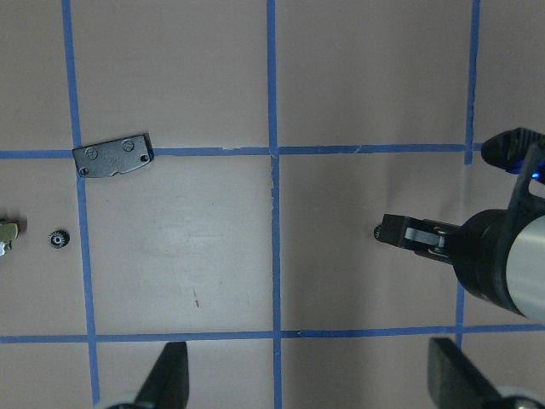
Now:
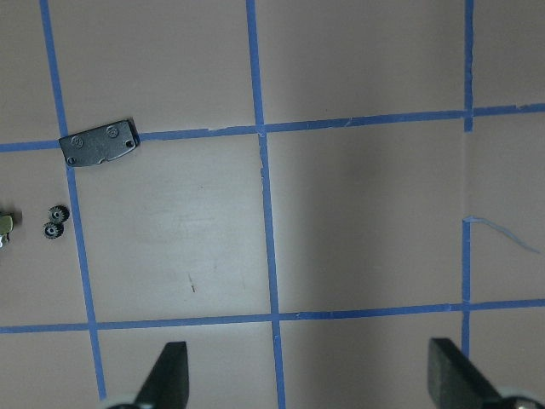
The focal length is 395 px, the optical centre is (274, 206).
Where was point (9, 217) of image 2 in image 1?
[14, 225]
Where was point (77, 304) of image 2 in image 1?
[78, 315]
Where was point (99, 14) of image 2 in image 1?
[121, 30]
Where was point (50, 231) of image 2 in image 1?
[56, 240]
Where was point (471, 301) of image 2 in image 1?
[464, 324]
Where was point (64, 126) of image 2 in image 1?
[78, 136]
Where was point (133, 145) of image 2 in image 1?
[147, 159]
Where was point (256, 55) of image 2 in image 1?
[274, 81]
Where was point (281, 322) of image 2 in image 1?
[282, 339]
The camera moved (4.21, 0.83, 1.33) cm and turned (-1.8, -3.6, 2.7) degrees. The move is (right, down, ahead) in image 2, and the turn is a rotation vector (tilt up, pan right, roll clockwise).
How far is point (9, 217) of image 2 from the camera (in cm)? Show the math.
Same point in image 1: (14, 225)
Lens distortion: small
Corrected for the turn = (14, 225) rotated by (1.8, 3.6, -2.7) degrees = (49, 223)
Parallax in x = 49 - 9 = 40 px
Pixels from centre = 49 - 274 = -225 px
Depth = (focal length * move right - pixels from centre * move ahead) / parallax = (395 * 4.21 - (-225) * 1.33) / 40 = (1662.95 - (-299.25)) / 40 = 1962.2 / 40 = 49.1 cm
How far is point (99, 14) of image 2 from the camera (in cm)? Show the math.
Same point in image 1: (121, 30)
Lens distortion: small
Corrected for the turn = (121, 30) rotated by (1.8, 3.6, -2.7) degrees = (139, 26)
Parallax in x = 139 - 99 = 40 px
Pixels from centre = 139 - 274 = -135 px
Depth = (focal length * move right - pixels from centre * move ahead) / parallax = (395 * 4.21 - (-135) * 1.33) / 40 = (1662.95 - (-179.55)) / 40 = 1842.5 / 40 = 46.1 cm
